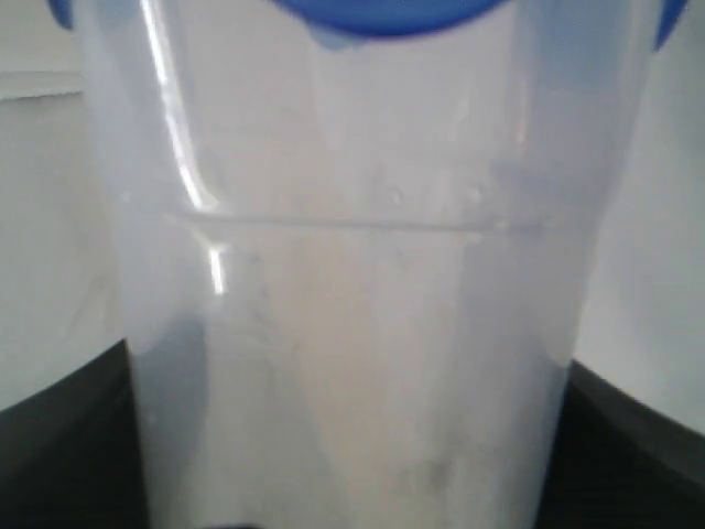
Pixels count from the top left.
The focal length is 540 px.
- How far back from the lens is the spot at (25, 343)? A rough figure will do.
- 0.43 m.
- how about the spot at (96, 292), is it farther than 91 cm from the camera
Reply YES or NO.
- NO.
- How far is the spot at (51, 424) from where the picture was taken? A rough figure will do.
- 0.07 m.
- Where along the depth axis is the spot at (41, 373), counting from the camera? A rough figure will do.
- 0.42 m.
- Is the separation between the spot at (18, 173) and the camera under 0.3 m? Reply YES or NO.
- NO.
